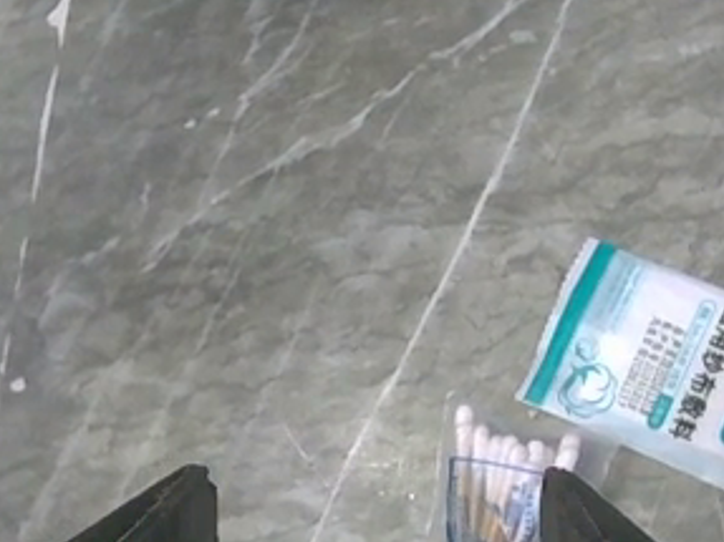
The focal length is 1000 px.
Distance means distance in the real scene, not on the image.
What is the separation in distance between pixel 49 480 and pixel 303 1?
20.7cm

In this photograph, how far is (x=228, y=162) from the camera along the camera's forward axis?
386 millimetres

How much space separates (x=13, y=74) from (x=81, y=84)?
0.036 m

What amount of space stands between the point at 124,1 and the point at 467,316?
0.683ft

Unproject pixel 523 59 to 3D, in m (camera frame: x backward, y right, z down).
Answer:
(-0.357, 0.057, -0.074)

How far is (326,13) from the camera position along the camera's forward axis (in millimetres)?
392

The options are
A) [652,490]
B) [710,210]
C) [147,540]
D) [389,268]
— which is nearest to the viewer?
[147,540]

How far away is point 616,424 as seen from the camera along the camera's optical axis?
301 millimetres

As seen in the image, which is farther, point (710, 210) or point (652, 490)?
point (710, 210)

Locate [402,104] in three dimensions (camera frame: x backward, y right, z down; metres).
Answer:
(-0.368, 0.015, -0.060)

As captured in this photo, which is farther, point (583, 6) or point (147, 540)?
point (583, 6)

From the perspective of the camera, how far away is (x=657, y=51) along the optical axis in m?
0.340

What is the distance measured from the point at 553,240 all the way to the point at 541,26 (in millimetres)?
81

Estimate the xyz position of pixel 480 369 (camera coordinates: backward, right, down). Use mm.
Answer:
(-326, 39, 33)

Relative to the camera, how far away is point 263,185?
37.8 centimetres

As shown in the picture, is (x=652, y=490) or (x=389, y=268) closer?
(x=652, y=490)

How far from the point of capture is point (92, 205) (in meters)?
0.402

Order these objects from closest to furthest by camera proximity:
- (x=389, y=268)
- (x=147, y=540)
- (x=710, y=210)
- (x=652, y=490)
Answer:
(x=147, y=540) → (x=652, y=490) → (x=710, y=210) → (x=389, y=268)

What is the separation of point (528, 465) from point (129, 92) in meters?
0.229

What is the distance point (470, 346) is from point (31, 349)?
176mm

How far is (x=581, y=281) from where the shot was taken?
12.62 inches

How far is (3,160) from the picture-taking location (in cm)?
42.6

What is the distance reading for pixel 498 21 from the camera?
36.5 centimetres
